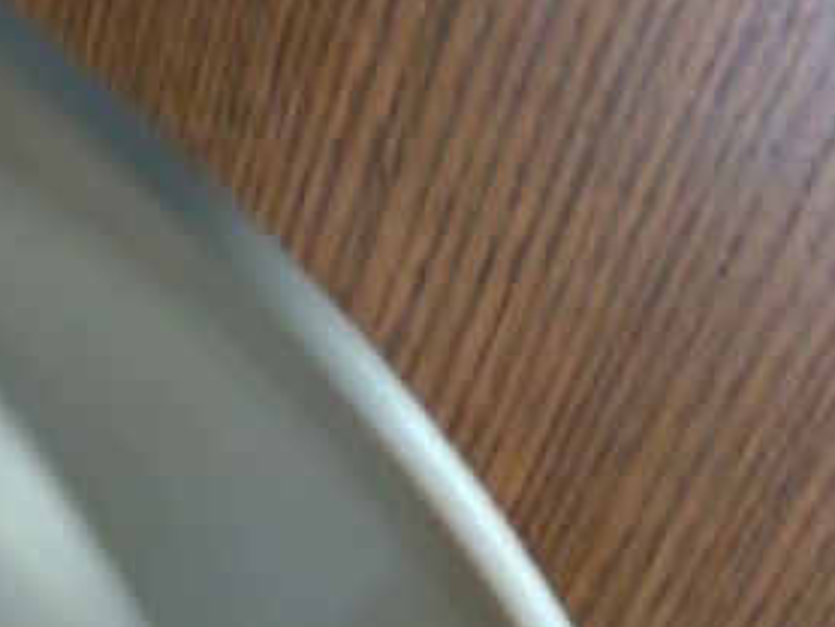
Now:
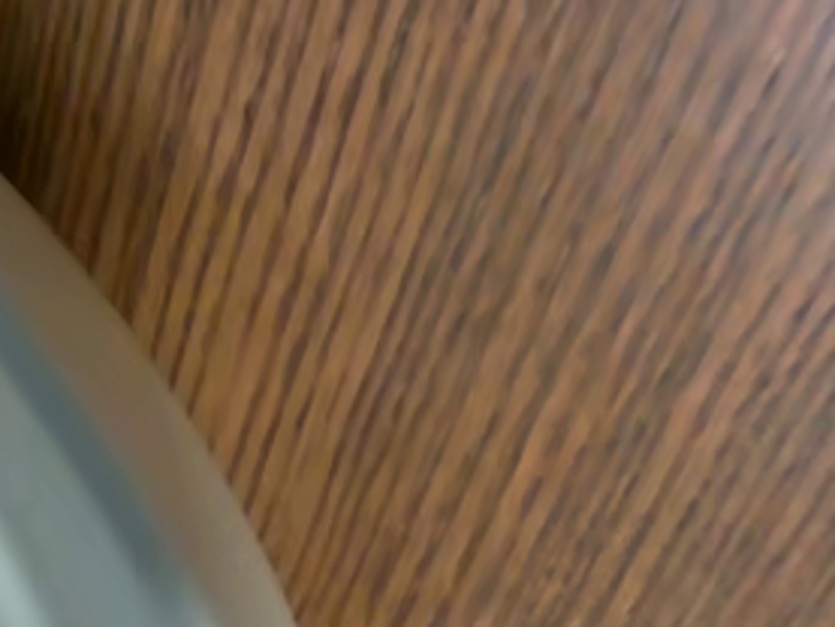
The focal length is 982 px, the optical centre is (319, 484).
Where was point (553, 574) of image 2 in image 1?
out of view
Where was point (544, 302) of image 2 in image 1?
[677, 429]
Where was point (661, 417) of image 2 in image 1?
[773, 521]
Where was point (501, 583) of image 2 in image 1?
out of view
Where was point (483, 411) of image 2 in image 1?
[619, 524]
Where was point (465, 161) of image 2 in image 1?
[615, 311]
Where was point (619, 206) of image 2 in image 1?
[746, 346]
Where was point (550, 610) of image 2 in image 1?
out of view
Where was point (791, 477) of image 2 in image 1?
out of view
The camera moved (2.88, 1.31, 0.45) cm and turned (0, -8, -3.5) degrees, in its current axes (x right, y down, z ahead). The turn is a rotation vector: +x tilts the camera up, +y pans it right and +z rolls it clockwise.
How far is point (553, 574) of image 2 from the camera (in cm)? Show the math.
In image 1: out of view, so can't triangulate
Depth by eye ~ 9.5 cm
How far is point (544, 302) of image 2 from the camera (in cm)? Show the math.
In image 1: (677, 429)
Lens distortion: small
Without the rotation = (677, 429) rotated by (0, 8, 3.5) degrees = (845, 453)
Shift in x = 845 - 544 = 301 px
Pixels from centre = 845 - 319 = 526 px
Depth = (focal length * move right - pixels from centre * move ahead) / shift = (982 * 2.88 - 526 * 0.45) / 301 = (2828.16 - 236.7) / 301 = 2591.46 / 301 = 8.6 cm
